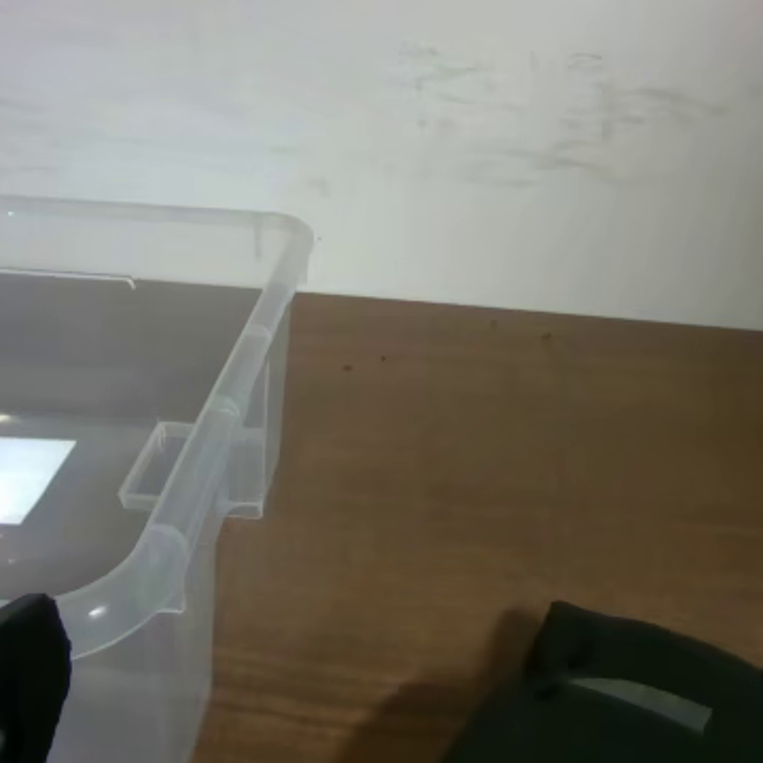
* **the black garment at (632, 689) distance (gripper tips):** 188 mm
